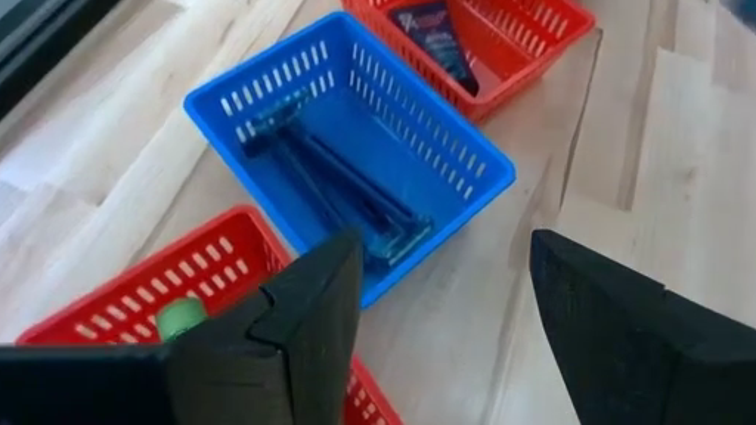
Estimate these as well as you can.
For the hand to aim right at the black flat packet @ (436, 42), up or down according to its camera? up
if the hand moves 0.4 meters straight ahead, does it still fall short of the black flat packet @ (436, 42) no
